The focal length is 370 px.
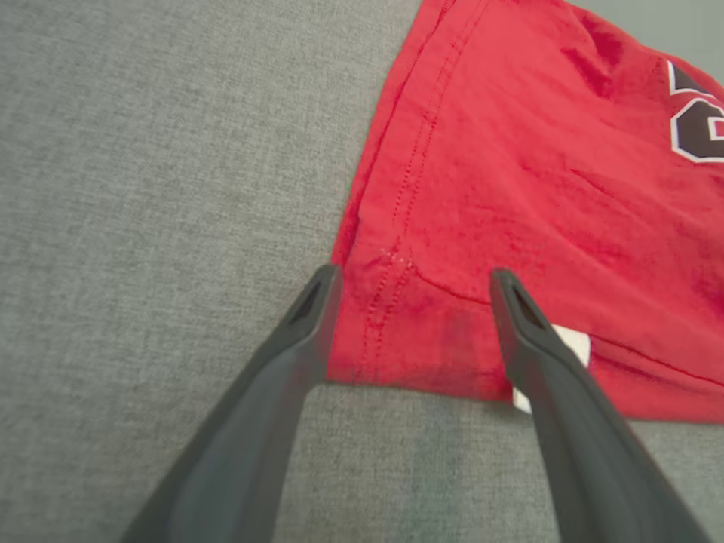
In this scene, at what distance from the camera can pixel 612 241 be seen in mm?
141

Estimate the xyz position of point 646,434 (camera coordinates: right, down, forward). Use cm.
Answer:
(10.6, 6.1, 12.5)

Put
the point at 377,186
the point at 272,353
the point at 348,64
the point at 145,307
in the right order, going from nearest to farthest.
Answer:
1. the point at 272,353
2. the point at 145,307
3. the point at 377,186
4. the point at 348,64

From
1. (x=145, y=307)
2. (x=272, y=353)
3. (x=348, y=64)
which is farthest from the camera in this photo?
(x=348, y=64)

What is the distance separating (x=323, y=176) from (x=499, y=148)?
80mm

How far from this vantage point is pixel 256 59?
136 millimetres

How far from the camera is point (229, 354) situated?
98mm

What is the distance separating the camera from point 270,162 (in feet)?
0.393

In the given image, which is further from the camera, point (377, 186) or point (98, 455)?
point (377, 186)

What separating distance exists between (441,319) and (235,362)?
6.1 cm

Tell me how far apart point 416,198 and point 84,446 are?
0.370ft

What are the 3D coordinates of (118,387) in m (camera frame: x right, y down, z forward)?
(-0.056, 0.027, 0.090)

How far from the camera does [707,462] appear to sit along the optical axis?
0.126 metres

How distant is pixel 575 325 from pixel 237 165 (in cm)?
12.5

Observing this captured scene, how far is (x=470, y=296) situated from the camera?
0.121 m

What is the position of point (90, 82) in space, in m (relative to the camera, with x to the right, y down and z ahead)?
(-0.083, -0.058, 0.115)

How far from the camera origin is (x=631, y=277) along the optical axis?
139mm

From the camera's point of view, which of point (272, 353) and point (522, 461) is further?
point (522, 461)

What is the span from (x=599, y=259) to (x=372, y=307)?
0.321 feet

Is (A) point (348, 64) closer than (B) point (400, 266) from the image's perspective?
No

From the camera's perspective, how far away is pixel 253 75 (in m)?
0.132

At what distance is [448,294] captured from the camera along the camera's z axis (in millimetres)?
119

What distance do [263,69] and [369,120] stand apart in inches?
1.65
